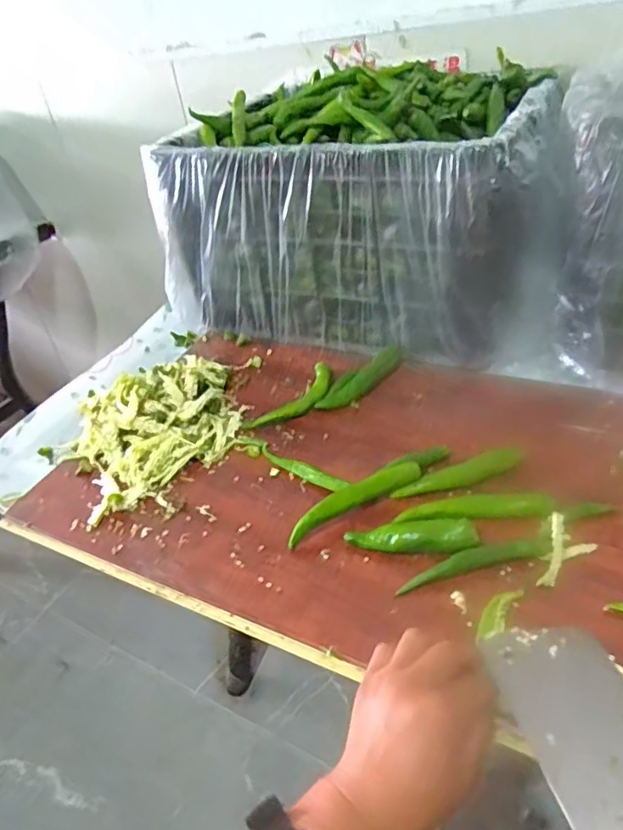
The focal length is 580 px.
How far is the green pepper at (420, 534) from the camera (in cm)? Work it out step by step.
Edge pixels: (347, 543), (478, 533)
Actual size ≈ 11.4 cm
Size in pixels = √((478 - 347)² + (543 - 533)²) = 131 px
Depth = focal length · actual size / size in pixels = 580 · 11.4 / 131 = 50.5 cm
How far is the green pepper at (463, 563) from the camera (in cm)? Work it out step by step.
Edge pixels: (398, 589), (550, 547)
Actual size ≈ 13.1 cm
Size in pixels = √((550 - 398)² + (589 - 547)²) = 158 px
Depth = focal length · actual size / size in pixels = 580 · 13.1 / 158 = 48.1 cm
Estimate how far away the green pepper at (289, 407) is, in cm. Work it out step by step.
Edge pixels: (249, 429), (327, 364)
Actual size ≈ 12.0 cm
Size in pixels = √((327 - 249)² + (429 - 364)²) = 102 px
Depth = focal length · actual size / size in pixels = 580 · 12.0 / 102 = 68.2 cm
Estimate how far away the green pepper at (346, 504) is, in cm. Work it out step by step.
Edge pixels: (288, 540), (420, 466)
Actual size ≈ 14.1 cm
Size in pixels = √((420 - 288)² + (540 - 466)²) = 151 px
Depth = focal length · actual size / size in pixels = 580 · 14.1 / 151 = 54.2 cm
